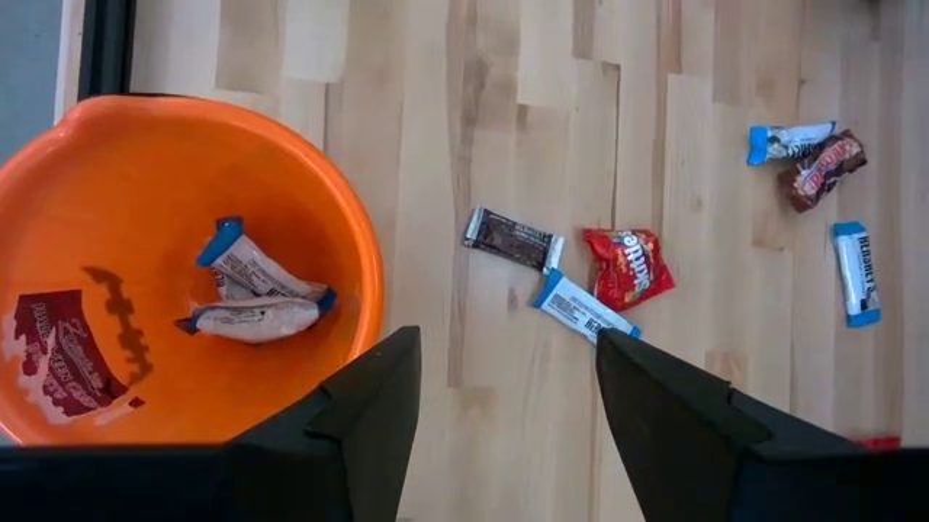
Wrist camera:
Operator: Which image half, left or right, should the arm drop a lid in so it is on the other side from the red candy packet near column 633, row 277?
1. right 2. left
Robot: 2.
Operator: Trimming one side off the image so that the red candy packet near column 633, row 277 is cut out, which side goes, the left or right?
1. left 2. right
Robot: 2.
